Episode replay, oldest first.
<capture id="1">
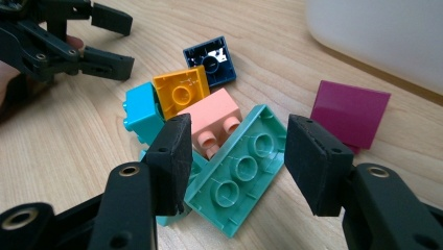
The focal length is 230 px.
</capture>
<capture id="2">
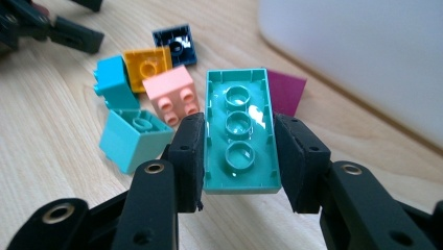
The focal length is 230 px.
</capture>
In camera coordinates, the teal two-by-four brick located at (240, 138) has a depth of 0.102 m.
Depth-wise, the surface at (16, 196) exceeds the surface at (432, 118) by 0.022 m.
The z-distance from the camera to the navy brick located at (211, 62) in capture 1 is 0.172 m.
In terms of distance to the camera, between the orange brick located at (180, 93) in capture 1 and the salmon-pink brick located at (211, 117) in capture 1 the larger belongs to the orange brick.
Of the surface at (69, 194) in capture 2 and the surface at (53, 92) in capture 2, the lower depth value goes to the surface at (69, 194) in capture 2.
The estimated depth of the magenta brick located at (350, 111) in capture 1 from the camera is 0.113 m.
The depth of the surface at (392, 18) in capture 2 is 0.114 m.
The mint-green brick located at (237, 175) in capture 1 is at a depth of 0.115 m.
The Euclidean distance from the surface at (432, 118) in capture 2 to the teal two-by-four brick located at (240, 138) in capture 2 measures 0.116 m.
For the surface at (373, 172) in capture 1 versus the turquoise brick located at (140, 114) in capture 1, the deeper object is the turquoise brick located at (140, 114) in capture 1.
